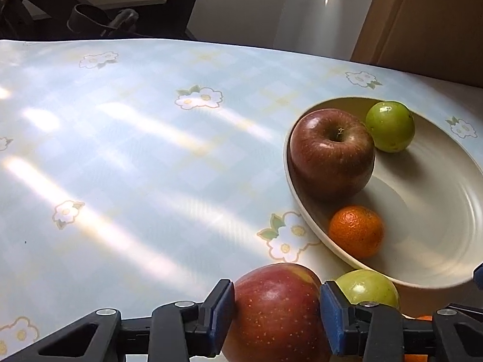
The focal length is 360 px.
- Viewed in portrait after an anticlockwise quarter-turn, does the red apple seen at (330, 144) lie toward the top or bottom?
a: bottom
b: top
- b
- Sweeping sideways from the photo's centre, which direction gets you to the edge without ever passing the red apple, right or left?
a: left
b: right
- a
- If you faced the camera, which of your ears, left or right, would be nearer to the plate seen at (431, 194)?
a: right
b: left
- b
